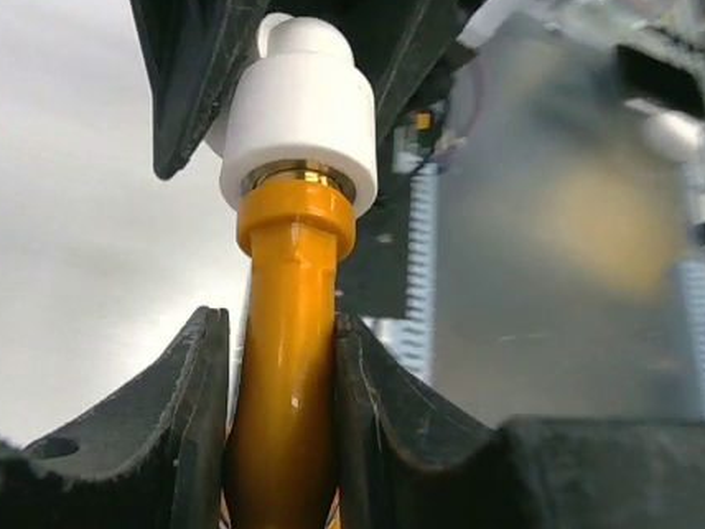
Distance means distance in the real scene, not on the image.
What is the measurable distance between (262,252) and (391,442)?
2.71 inches

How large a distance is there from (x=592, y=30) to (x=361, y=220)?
506mm

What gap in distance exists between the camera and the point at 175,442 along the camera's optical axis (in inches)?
2.97

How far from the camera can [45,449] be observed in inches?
2.71

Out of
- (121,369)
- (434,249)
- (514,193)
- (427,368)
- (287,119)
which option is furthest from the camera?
(514,193)

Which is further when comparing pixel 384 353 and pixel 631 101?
pixel 631 101

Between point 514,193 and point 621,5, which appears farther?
point 621,5

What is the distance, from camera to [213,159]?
52.5cm

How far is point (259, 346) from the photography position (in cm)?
12.5

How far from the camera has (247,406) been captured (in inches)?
4.68

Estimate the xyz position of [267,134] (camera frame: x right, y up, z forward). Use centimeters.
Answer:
(-1.9, 2.8, 13.9)

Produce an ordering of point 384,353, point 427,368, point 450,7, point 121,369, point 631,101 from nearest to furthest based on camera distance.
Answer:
1. point 384,353
2. point 450,7
3. point 121,369
4. point 427,368
5. point 631,101

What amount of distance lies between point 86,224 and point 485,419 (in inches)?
14.10

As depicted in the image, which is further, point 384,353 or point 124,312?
point 124,312

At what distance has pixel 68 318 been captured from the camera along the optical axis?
423mm

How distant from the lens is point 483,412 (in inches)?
22.08

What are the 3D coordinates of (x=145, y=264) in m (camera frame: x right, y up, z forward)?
(-0.152, 0.000, 0.464)

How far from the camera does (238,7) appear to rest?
0.149 metres

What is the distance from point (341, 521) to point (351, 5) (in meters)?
0.160

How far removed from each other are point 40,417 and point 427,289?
33.1 centimetres

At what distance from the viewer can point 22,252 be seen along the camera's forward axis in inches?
16.66

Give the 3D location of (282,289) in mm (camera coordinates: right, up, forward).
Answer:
(-14, -5, 130)

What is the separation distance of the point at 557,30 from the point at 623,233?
0.283m
